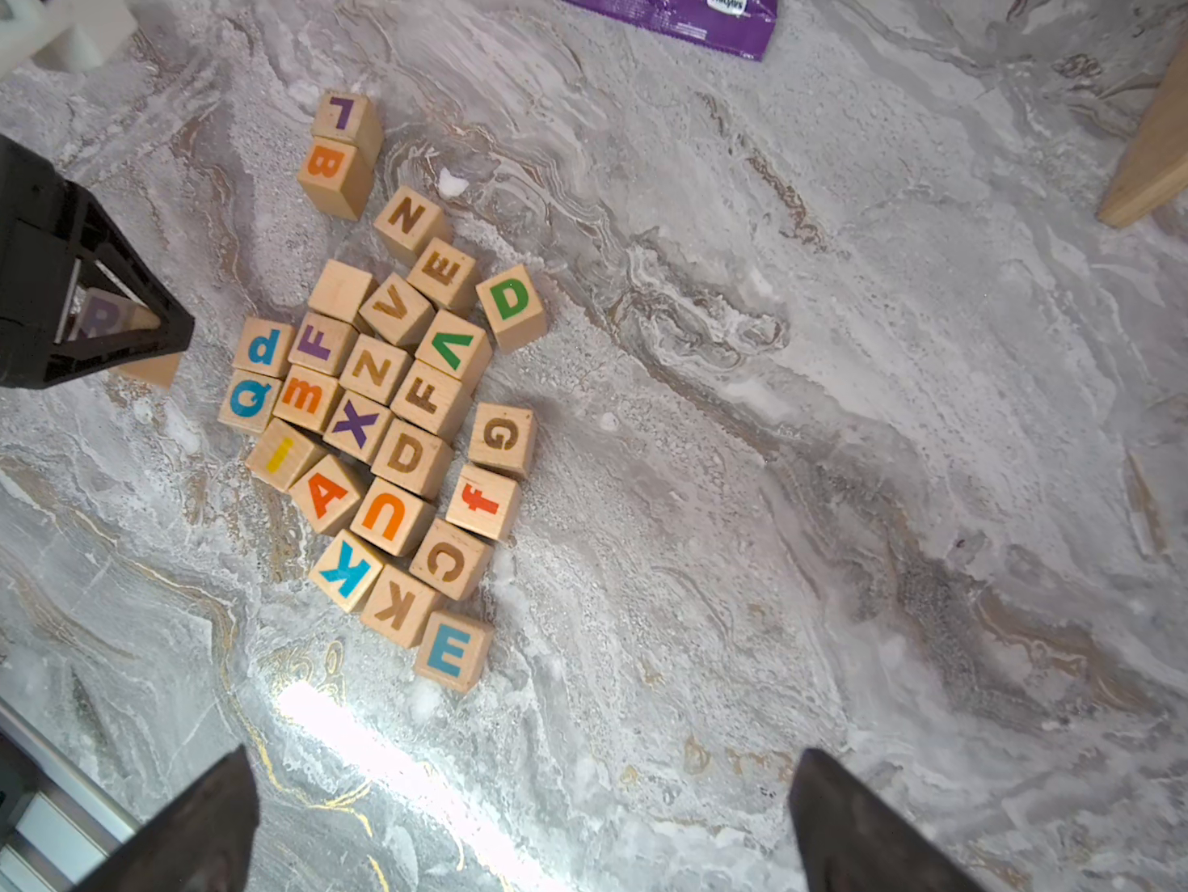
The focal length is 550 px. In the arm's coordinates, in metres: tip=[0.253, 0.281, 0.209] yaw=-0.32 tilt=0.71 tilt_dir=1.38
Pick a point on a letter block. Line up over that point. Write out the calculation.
Letter block: at (458, 638)
Going straight down, the gripper lands at: (556, 674)
Gap right in the image ≈ -0.046 m
Gap up in the image ≈ 0.017 m
Image right, in the arm's axes = (cos(yaw), sin(yaw)) = (cos(-0.32), sin(-0.32)) = (0.949, -0.315)
Image up, in the arm's axes = (-sin(yaw), cos(yaw)) = (0.315, 0.949)
Move = gap right × image right + gap up × image up = -0.046 × (0.949, -0.315) + 0.017 × (0.315, 0.949) = (-0.038, 0.031) m
Target = tip + move = (0.253, 0.281) + (-0.038, 0.031) = (0.215, 0.312) m
Distance to move = √((-0.038)² + 0.031²) = 0.049 m
Already lined up (within 0.02 m)? 0.049 ≥ 0.02, so no
